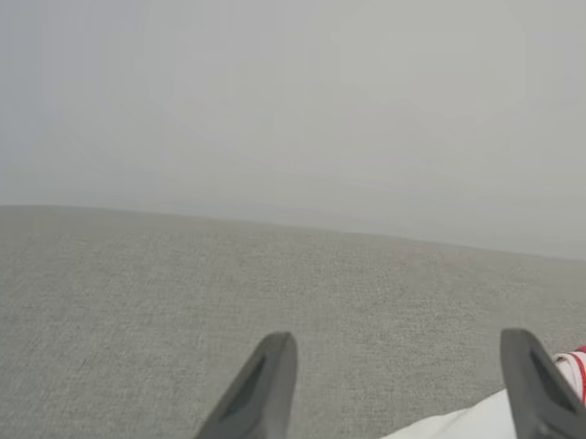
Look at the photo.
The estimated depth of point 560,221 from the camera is 61.1cm.
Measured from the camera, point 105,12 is 51.0cm away.
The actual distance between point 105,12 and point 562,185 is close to 51.4cm.
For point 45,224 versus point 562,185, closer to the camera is point 45,224.
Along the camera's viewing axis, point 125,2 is 50.4cm out.
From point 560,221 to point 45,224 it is 55.2cm.
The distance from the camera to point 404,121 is 55.2cm.
